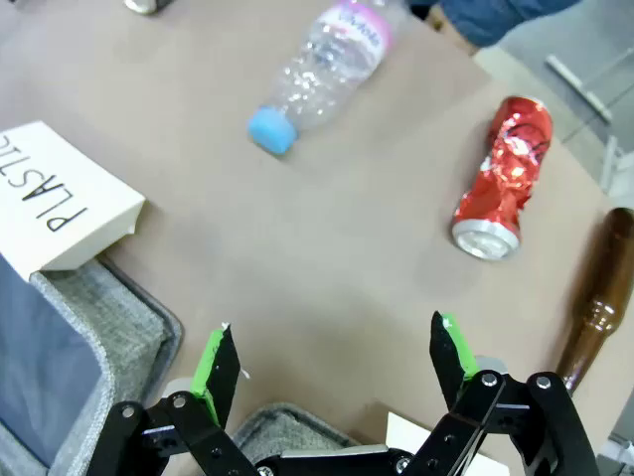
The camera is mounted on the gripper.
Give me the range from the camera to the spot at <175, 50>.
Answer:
roughly 26.1 cm
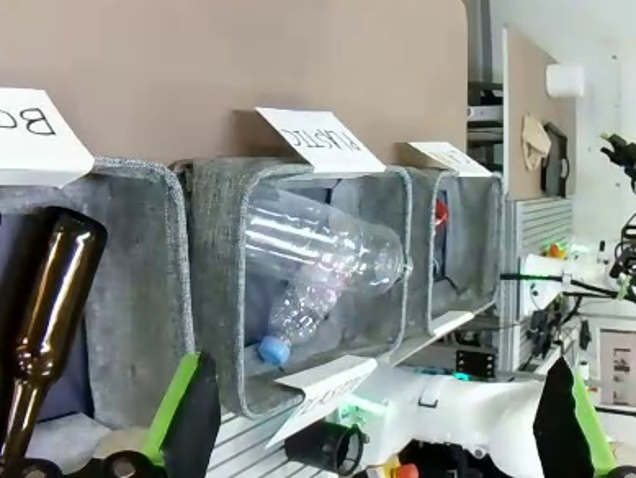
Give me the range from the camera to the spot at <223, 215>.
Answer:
roughly 47.6 cm
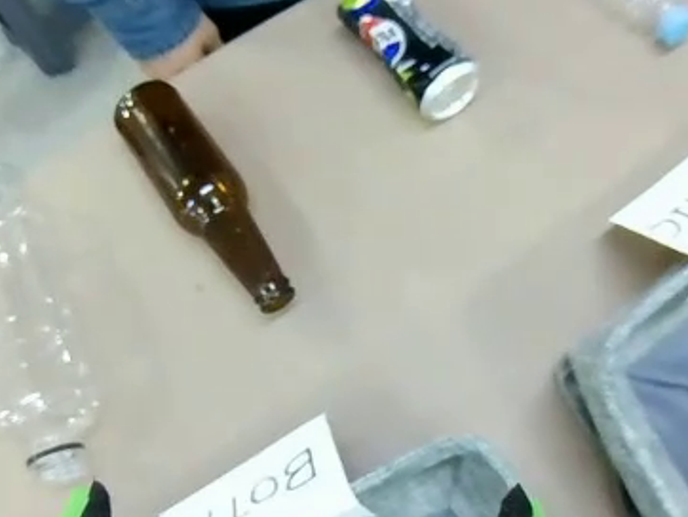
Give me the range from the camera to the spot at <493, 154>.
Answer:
roughly 47.9 cm
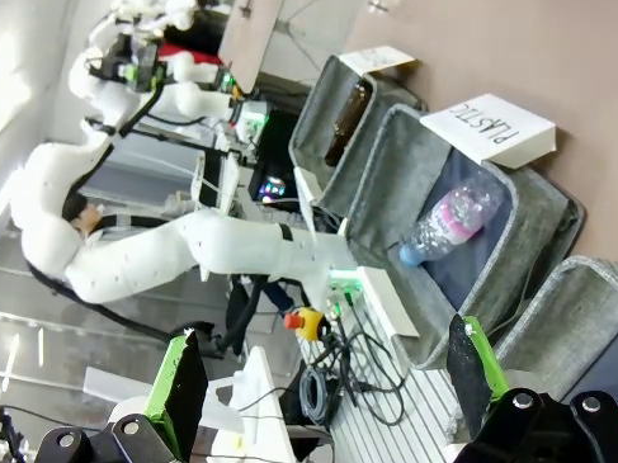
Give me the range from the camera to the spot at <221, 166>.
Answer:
roughly 216.4 cm
